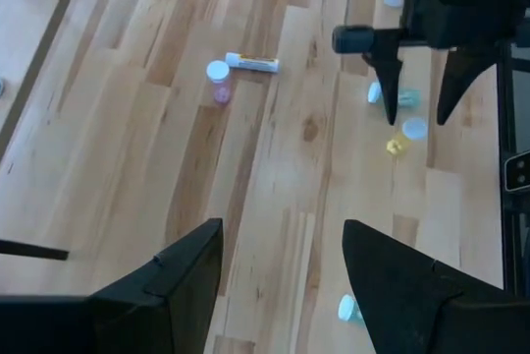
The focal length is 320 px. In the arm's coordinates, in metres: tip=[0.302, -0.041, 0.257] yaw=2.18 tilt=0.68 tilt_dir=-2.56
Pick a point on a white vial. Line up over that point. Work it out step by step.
White vial: pixel (252, 64)
Going straight down, the gripper lands at: (266, 272)
Offset right in the picture ~ -0.016 m
Offset up in the picture ~ 0.273 m
Picture right, in the arm's axes = (cos(yaw), sin(yaw)) = (cos(2.18), sin(2.18)) = (-0.572, 0.820)
Picture up, in the arm's axes = (-sin(yaw), cos(yaw)) = (-0.820, -0.572)
Move = offset right * picture right + offset up * picture up = -0.016 * (-0.572, 0.820) + 0.273 * (-0.820, -0.572) = (-0.215, -0.169) m
New position = tip + move = (0.302, -0.041) + (-0.215, -0.169) = (0.087, -0.210) m
Distance to move = sqrt((-0.215)**2 + (-0.169)**2) = 0.273 m
Lined up before the move (within 0.02 m)? 0.273 >= 0.02, so no
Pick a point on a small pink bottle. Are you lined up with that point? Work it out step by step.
Small pink bottle: pixel (219, 81)
Going straight down, the gripper lands at: (266, 272)
Offset right in the picture ~ -0.054 m
Offset up in the picture ~ 0.214 m
Picture right, in the arm's axes = (cos(yaw), sin(yaw)) = (cos(2.18), sin(2.18)) = (-0.572, 0.820)
Picture up, in the arm's axes = (-sin(yaw), cos(yaw)) = (-0.820, -0.572)
Move = offset right * picture right + offset up * picture up = -0.054 * (-0.572, 0.820) + 0.214 * (-0.820, -0.572) = (-0.145, -0.167) m
New position = tip + move = (0.302, -0.041) + (-0.145, -0.167) = (0.157, -0.208) m
Distance to move = sqrt((-0.145)**2 + (-0.167)**2) = 0.221 m
Lined up (within 0.02 m)? 0.221 >= 0.02, so no
